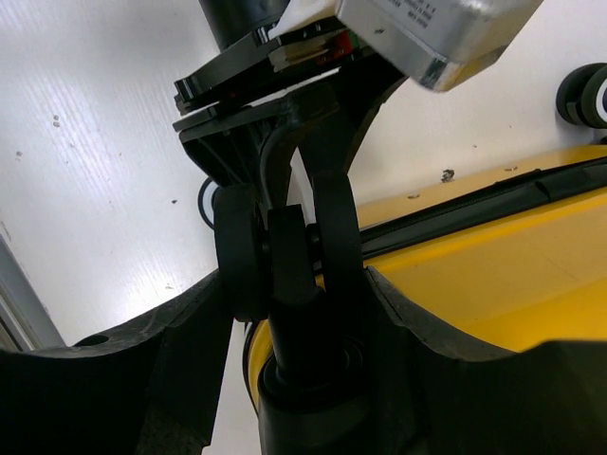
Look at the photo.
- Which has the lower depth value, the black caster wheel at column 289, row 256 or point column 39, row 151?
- The black caster wheel at column 289, row 256.
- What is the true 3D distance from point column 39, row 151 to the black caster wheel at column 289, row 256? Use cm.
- About 28 cm apart.
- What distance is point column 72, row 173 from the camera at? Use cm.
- Approximately 30 cm.
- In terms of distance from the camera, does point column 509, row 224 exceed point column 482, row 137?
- no
